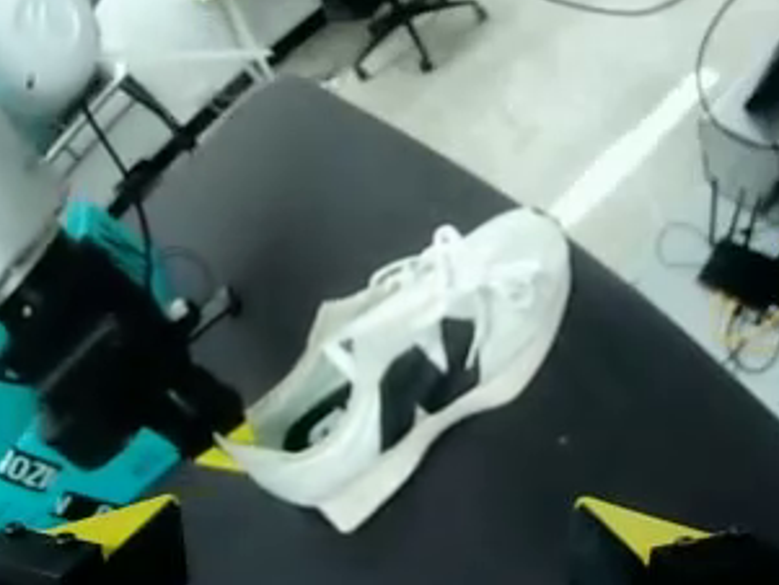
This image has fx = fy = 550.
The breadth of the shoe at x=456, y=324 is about 114 mm.
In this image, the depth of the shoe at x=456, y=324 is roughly 369 mm.
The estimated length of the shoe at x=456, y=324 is 279 mm.
